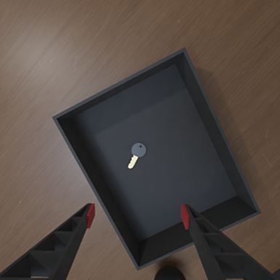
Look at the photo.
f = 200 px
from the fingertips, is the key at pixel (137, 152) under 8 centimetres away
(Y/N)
N.

